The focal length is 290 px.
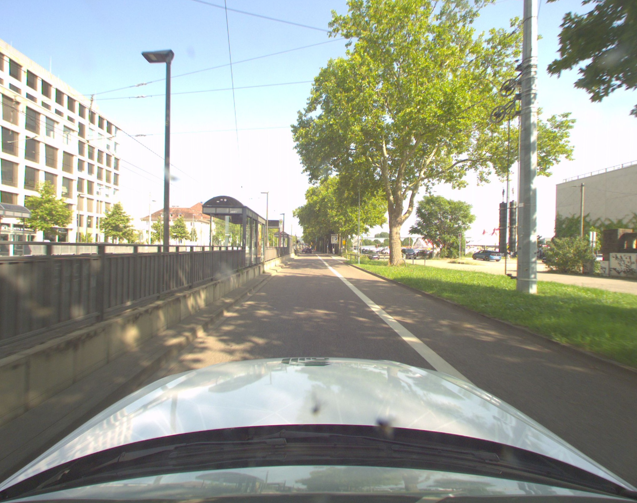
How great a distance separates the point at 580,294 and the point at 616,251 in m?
10.7

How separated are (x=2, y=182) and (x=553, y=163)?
5363 cm

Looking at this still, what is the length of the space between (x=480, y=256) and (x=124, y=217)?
53701 mm

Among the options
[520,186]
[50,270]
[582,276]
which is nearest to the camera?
[520,186]

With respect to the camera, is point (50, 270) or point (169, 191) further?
point (50, 270)

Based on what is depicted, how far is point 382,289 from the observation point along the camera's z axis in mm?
10188

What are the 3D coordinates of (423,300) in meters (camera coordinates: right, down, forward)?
(2.86, 1.32, 8.26)

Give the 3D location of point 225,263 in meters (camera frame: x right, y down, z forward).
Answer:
(-2.91, 0.36, 8.93)

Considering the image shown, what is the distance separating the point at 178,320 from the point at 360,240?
3727 cm

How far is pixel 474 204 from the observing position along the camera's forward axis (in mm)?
41851

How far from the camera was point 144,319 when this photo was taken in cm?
415

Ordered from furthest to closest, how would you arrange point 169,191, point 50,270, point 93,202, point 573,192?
point 93,202
point 573,192
point 50,270
point 169,191

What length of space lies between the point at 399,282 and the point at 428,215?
114 feet

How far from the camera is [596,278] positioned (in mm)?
13740

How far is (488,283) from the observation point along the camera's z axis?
1067 centimetres

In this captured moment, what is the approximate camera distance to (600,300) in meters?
7.72

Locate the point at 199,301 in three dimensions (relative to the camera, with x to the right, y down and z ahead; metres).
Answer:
(-2.64, 1.09, 6.31)

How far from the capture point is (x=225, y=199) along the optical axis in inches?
465

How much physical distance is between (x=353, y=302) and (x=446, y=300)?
2407 millimetres

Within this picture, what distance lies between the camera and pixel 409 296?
29.3ft

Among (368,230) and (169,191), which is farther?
(368,230)

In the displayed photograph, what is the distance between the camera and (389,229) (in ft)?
74.2
